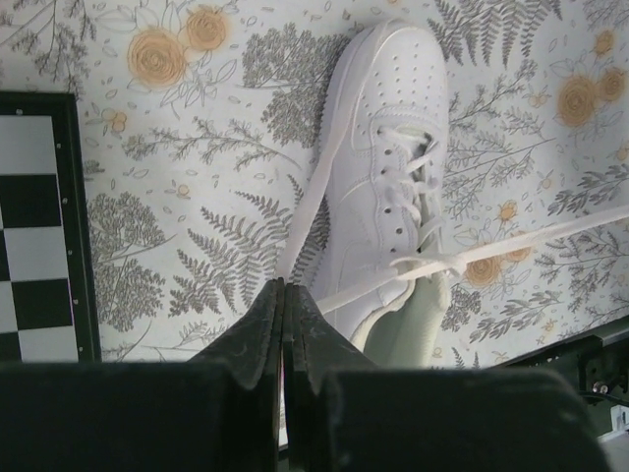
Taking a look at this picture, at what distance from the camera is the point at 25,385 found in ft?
0.100

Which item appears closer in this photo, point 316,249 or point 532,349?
point 316,249

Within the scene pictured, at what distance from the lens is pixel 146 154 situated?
0.301 metres

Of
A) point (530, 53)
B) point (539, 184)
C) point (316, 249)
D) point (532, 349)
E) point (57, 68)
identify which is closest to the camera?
point (57, 68)

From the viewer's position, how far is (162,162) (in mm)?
306

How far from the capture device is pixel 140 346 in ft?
1.067

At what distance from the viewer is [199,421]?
0.031 metres

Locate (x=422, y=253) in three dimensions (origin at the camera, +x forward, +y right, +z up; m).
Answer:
(0.256, 0.064, -0.010)

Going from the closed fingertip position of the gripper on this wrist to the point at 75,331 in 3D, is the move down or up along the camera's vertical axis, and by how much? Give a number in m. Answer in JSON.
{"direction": "down", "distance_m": 0.048}

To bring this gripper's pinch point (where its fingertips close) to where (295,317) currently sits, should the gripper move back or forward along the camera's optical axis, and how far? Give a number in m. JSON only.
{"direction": "back", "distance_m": 0.042}

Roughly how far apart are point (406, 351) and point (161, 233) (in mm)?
198

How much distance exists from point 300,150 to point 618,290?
1.233 ft

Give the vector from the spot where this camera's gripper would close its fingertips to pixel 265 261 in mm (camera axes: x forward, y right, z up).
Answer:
(193, -31, 0)

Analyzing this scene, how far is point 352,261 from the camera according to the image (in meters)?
0.280

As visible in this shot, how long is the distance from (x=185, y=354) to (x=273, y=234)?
0.396 feet

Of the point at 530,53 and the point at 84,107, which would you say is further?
the point at 530,53

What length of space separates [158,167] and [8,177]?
3.72 inches

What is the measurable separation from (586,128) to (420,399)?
18.21 inches

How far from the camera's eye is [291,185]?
0.336 m

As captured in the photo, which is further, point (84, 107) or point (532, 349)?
point (532, 349)

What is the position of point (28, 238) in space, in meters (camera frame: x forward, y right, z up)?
(0.270, -0.190, -0.002)

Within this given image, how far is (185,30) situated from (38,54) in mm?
98

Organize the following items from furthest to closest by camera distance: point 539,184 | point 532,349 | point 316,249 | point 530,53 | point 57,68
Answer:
point 532,349
point 539,184
point 530,53
point 316,249
point 57,68

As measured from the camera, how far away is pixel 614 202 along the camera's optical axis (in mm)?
433

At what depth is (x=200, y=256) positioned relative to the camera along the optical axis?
1.069 ft

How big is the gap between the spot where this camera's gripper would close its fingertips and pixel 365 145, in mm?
161

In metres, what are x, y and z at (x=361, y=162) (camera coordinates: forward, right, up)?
(0.282, 0.030, 0.048)
